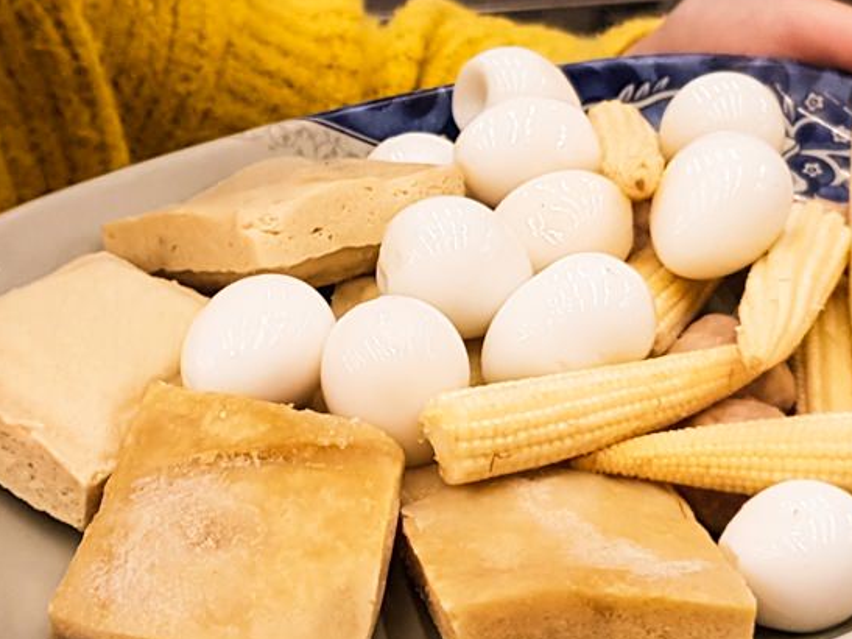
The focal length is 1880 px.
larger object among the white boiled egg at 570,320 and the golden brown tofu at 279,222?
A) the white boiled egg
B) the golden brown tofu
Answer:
B)
